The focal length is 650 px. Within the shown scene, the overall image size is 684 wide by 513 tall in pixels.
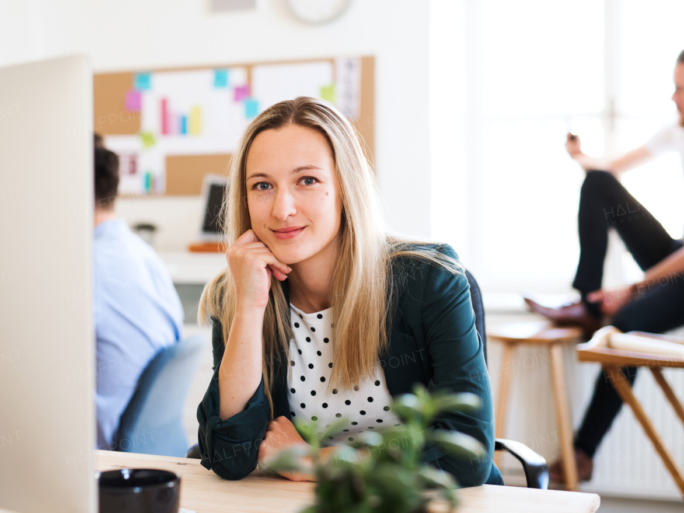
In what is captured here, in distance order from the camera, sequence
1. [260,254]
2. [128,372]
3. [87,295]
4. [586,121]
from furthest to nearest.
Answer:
[586,121] → [128,372] → [260,254] → [87,295]

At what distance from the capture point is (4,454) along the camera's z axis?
59 centimetres

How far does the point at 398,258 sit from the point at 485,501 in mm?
523

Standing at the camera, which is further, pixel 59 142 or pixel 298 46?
pixel 298 46

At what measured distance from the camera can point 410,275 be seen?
1.14 metres

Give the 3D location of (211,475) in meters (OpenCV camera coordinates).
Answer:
(-0.18, 0.30, 0.88)

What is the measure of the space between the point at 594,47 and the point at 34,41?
8.98 ft

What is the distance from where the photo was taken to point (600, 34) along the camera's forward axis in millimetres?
2989

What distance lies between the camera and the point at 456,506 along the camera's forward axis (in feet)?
1.25

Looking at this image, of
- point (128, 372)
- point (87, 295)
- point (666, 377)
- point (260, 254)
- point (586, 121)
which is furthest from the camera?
point (586, 121)

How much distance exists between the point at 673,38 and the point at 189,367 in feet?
8.42

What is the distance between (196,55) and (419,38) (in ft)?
3.53

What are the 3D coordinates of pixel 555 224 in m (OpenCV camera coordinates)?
(1.01, -0.15, 3.09)

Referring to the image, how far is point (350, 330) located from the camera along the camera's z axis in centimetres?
113

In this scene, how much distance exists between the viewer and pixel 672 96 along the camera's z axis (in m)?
2.39

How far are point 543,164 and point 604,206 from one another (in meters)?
0.68

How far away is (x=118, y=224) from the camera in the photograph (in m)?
1.77

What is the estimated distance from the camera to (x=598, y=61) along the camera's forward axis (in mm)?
3007

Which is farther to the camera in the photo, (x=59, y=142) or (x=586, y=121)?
(x=586, y=121)

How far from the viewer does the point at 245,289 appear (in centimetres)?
111

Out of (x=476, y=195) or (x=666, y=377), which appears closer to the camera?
(x=666, y=377)

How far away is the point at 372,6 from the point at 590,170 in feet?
3.87

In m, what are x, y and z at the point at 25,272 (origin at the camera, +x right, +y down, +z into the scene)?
(-0.27, 0.01, 0.55)
